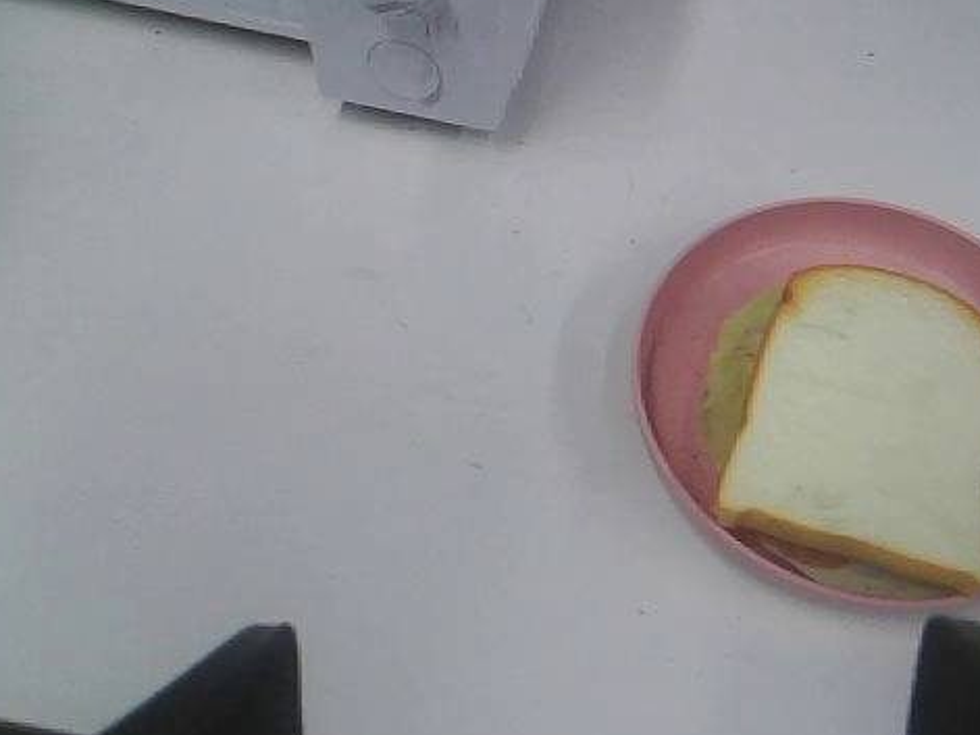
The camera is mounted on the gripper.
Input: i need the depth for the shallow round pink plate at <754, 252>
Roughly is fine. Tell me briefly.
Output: Looking through the camera, the shallow round pink plate at <754, 252> is about 51 centimeters away.
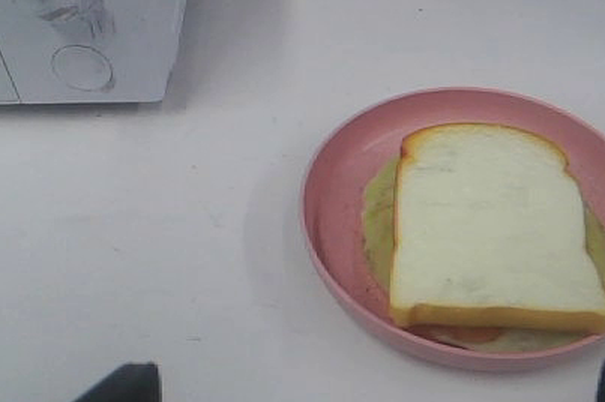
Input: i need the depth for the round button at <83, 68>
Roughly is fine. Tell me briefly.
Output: Looking through the camera, the round button at <83, 68> is about 48 centimeters away.
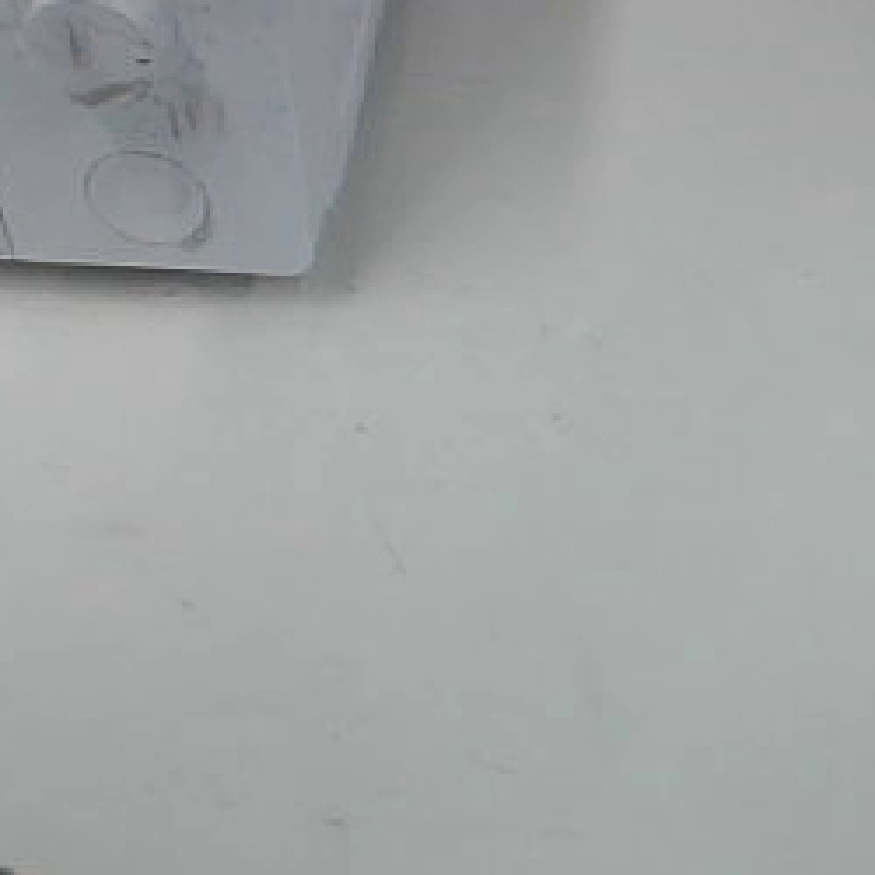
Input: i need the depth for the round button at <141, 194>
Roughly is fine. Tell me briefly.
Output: Looking through the camera, the round button at <141, 194> is about 51 centimeters away.
